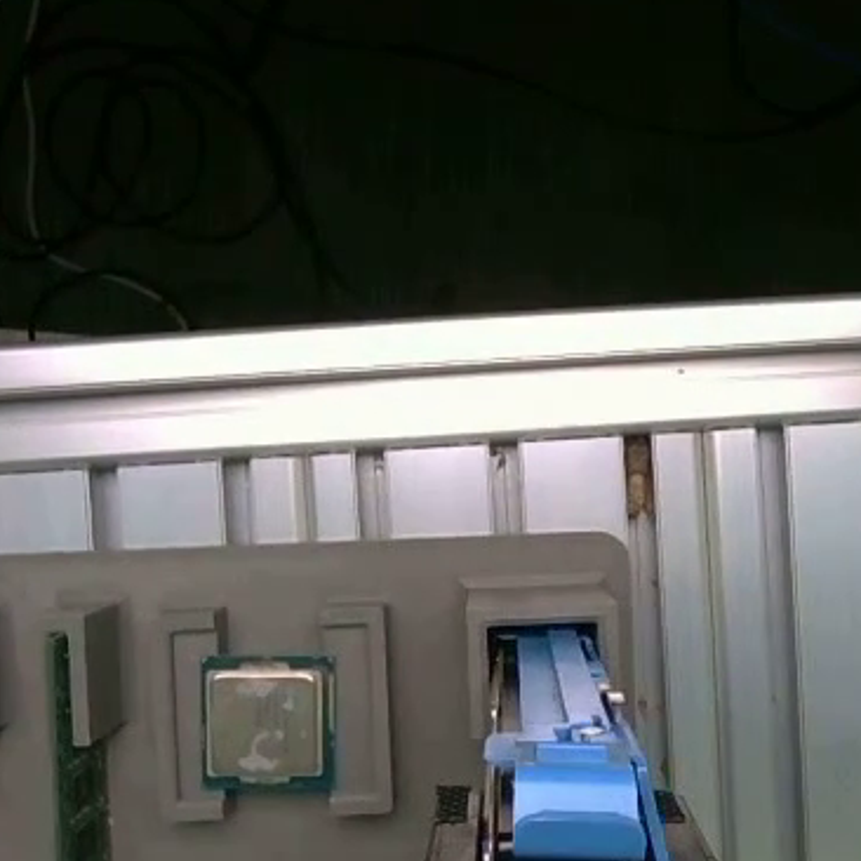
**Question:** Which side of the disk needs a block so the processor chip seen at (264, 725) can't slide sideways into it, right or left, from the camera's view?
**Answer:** left

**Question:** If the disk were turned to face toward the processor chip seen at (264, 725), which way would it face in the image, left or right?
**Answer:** left

